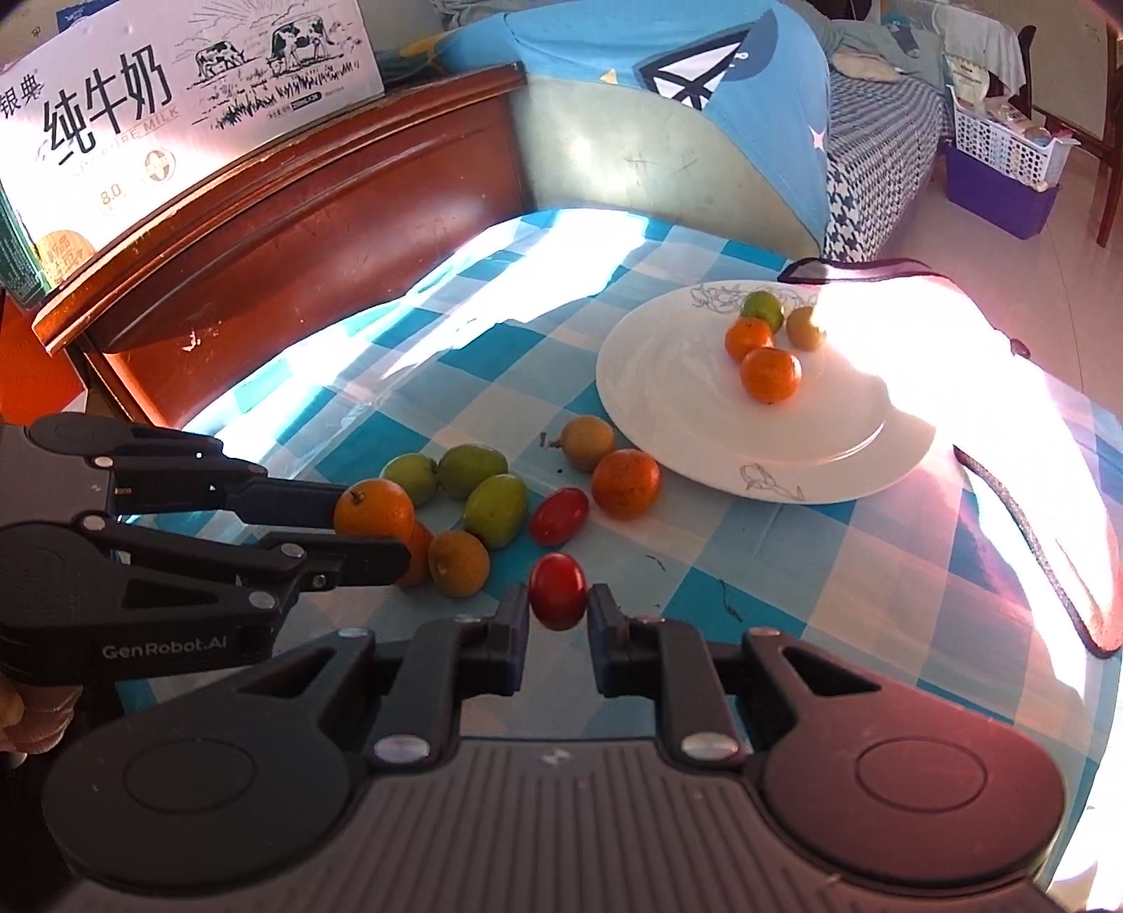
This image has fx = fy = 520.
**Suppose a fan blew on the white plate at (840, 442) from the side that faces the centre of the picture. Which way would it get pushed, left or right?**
Right

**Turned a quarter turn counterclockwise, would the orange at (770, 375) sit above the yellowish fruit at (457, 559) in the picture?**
Yes

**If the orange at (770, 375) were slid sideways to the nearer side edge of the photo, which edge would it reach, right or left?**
Right

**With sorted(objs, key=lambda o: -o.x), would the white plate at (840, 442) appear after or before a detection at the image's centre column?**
Before

